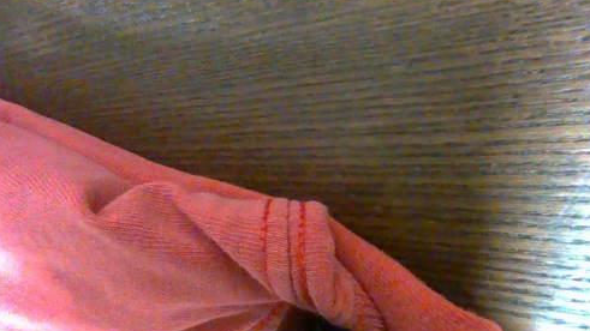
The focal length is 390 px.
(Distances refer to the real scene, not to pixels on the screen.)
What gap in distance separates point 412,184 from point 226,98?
5.0 centimetres

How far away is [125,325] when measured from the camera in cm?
11.5

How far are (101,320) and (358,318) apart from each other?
81mm

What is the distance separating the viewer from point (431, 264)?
8.5 cm

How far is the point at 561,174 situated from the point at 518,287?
0.083 feet

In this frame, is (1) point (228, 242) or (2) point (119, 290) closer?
(1) point (228, 242)

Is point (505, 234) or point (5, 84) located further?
point (5, 84)

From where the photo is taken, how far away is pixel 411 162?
81 mm

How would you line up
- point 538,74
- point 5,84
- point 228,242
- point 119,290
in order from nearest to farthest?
1. point 538,74
2. point 228,242
3. point 119,290
4. point 5,84

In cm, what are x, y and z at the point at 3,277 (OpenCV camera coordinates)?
(-9.6, 3.7, 13.0)

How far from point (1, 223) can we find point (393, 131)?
0.119 meters

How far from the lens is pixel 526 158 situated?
7.0cm

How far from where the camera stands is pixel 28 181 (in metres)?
0.114

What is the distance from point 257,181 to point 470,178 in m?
0.051

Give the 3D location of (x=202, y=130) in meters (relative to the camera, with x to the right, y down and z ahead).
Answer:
(-0.024, -0.009, 0.105)

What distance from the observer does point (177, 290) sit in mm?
104

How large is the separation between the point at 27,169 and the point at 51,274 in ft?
0.106

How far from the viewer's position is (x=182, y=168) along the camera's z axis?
0.113 meters

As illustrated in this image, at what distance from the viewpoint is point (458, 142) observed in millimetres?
75

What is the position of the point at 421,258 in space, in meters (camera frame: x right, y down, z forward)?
(0.028, 0.021, 0.086)

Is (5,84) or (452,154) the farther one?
(5,84)

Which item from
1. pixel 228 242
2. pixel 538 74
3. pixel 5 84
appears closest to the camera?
pixel 538 74

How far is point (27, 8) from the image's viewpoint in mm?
125
